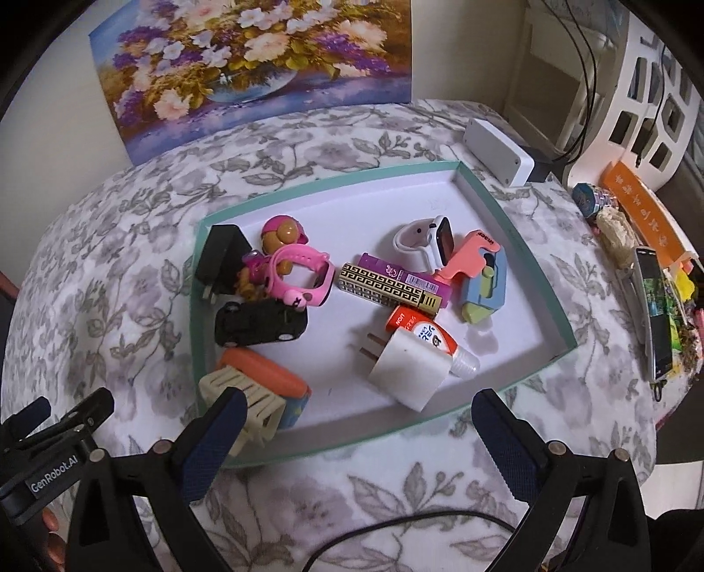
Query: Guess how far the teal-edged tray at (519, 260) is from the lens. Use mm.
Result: approximately 215 mm
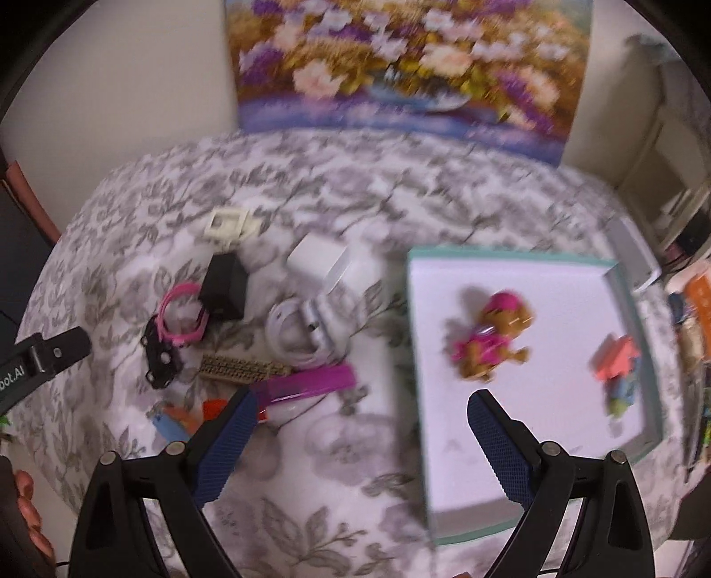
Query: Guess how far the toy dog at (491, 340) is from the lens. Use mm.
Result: approximately 187 mm
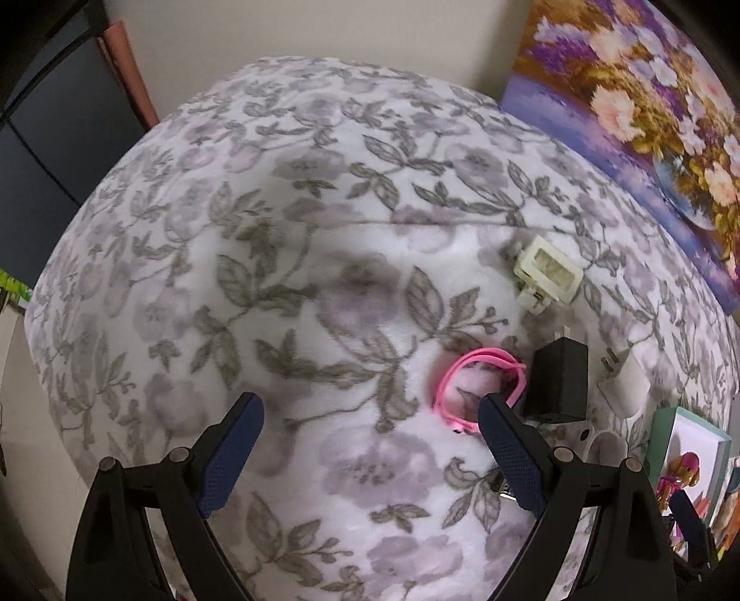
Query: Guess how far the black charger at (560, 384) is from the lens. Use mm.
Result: approximately 137 mm
